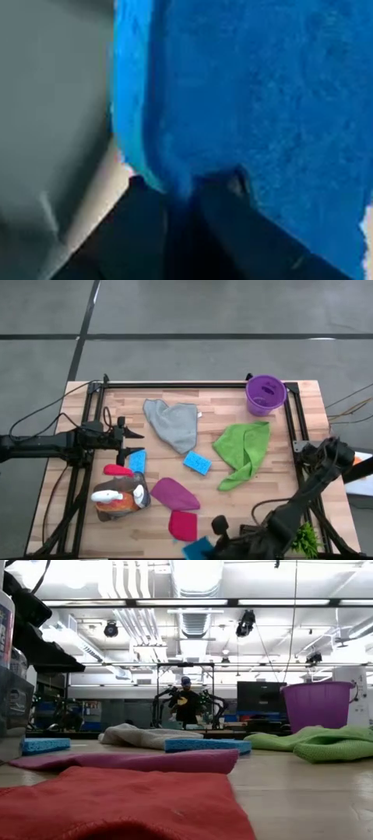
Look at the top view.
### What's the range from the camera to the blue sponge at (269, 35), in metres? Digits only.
0.105

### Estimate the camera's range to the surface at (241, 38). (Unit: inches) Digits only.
4.0

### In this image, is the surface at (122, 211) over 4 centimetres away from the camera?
Yes

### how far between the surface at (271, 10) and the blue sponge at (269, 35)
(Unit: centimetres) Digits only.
0.4

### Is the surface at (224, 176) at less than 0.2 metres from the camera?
Yes

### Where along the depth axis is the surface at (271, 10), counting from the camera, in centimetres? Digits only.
10.5

